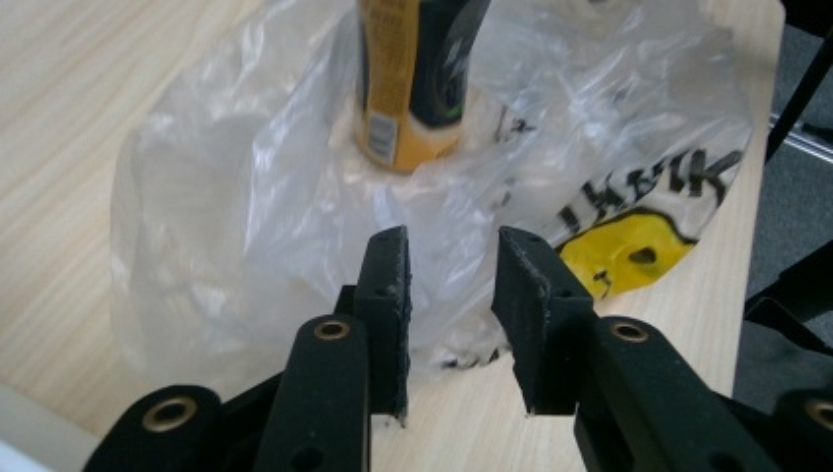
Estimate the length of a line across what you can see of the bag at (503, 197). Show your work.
Real size ≈ 29.8 cm
Edge pixels: (112, 197), (721, 197)
Size in the image = 721 - 112 = 609 px
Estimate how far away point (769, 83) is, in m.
0.292
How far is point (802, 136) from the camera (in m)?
1.126
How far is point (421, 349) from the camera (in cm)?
17.2
